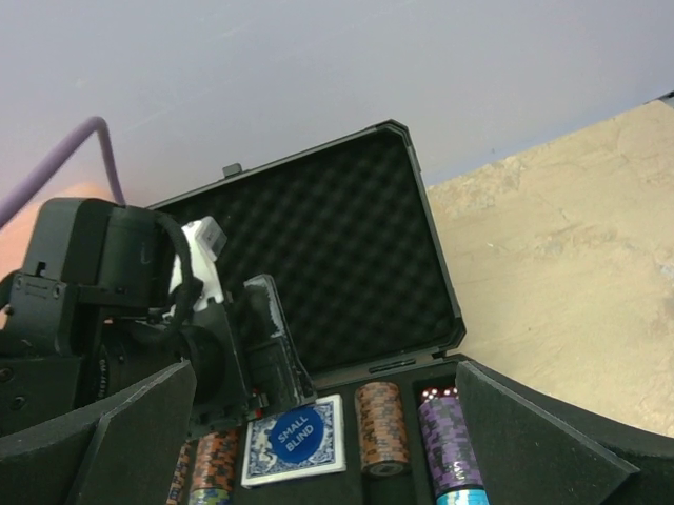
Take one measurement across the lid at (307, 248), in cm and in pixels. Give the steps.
True size ≈ 20.6 cm
Edge pixels: (277, 161), (349, 367)
Size in pixels = √((349 − 277)² + (367 − 161)²) = 218 px
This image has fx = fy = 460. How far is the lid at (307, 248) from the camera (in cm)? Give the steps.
Distance from the camera = focal length × true size ÷ size in pixels = 460 × 20.6 ÷ 218 = 43.5 cm
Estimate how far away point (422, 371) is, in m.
0.400
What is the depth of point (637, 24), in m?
0.544
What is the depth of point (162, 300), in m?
0.250
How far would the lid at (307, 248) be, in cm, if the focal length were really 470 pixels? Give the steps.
Distance from the camera = focal length × true size ÷ size in pixels = 470 × 20.6 ÷ 218 = 44.4 cm
